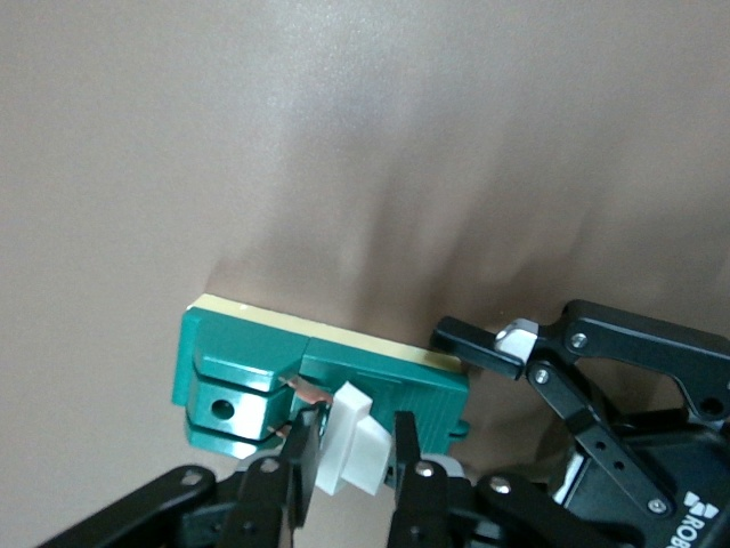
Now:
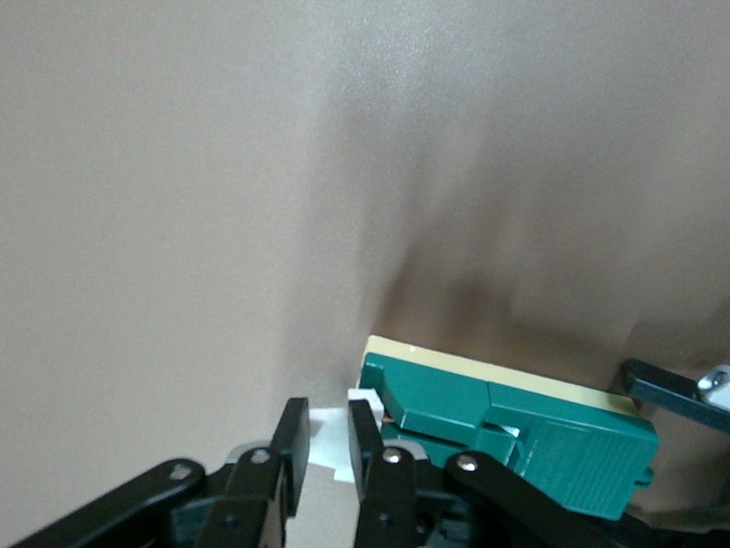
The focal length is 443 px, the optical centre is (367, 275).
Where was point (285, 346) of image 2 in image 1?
[118, 305]
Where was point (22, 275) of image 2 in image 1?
out of view
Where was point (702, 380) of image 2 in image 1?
[500, 333]
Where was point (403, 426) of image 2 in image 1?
[202, 372]
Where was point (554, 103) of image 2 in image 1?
[371, 64]
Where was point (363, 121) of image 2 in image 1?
[188, 71]
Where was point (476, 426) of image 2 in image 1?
[277, 373]
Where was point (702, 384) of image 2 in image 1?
[498, 336]
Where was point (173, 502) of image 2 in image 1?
on the gripper
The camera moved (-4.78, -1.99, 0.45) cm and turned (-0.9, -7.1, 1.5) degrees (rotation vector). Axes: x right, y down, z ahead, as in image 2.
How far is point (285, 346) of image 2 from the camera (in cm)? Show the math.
In image 1: (118, 305)
Lens distortion: small
Corrected for the turn = (118, 305) rotated by (0.9, 7.1, -1.5) degrees = (187, 302)
Parallax in x = 187 − 285 = -98 px
Pixels from centre = 187 − 367 = -180 px
Depth = (focal length × move right − pixels from centre × move ahead) ÷ parallax = (443 × (-4.78) − (-180) × 0.45) ÷ (-98) = (-2117.54 − (-81)) ÷ (-98) = -2036.54 ÷ (-98) = 20.8 cm
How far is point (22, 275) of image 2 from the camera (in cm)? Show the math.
In image 1: out of view, so can't triangulate
Estimated depth ≈ 21.0 cm
